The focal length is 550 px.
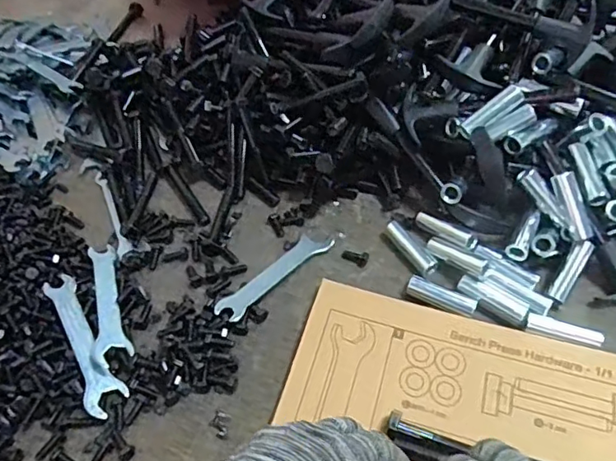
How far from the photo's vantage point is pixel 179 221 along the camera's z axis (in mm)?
461

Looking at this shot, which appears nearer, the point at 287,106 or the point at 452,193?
the point at 452,193

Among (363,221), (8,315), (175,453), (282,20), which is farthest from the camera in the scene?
(282,20)

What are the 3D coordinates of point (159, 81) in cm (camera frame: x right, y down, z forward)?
(-14.3, -14.3, 52.4)

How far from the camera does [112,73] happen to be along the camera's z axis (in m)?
0.549

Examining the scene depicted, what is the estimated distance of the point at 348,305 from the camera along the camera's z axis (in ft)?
1.297

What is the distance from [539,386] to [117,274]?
1.024 feet

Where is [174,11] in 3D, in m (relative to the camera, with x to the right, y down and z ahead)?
(-0.170, -0.278, 0.696)

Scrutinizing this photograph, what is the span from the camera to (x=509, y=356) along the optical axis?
370 mm

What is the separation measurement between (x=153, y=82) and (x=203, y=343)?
0.898ft

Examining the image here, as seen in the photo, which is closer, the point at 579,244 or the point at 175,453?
the point at 175,453

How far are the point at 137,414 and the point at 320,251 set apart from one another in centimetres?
17.8

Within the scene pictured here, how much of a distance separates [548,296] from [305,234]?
0.189 m

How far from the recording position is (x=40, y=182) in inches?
19.26

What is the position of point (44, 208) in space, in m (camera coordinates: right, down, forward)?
(-0.227, -0.019, 0.471)

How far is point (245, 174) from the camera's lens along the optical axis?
0.479m

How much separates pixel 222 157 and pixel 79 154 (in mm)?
141

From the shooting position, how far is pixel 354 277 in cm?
42.3

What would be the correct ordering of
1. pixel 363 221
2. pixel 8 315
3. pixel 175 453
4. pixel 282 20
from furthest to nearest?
pixel 282 20 > pixel 363 221 > pixel 8 315 > pixel 175 453

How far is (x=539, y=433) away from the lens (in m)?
0.339

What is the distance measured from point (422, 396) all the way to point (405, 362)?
25mm

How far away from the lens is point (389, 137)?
1.466 ft

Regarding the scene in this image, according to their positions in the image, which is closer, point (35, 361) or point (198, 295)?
point (35, 361)
